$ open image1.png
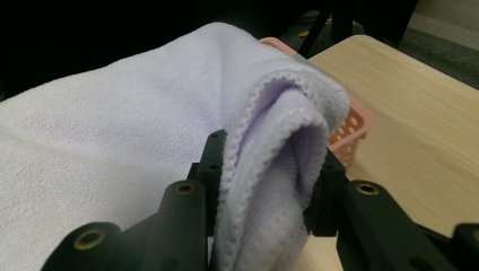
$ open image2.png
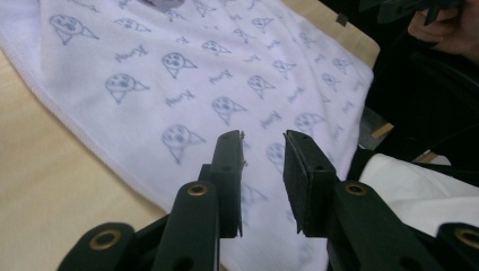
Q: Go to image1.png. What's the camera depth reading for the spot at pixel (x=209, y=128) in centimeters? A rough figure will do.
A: about 15 cm
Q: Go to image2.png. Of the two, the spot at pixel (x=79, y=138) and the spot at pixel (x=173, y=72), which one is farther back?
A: the spot at pixel (x=173, y=72)
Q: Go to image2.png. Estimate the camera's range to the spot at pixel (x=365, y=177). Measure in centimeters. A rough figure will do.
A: about 28 cm
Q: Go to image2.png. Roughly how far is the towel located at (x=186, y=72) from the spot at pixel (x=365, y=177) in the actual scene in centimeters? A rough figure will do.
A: about 23 cm
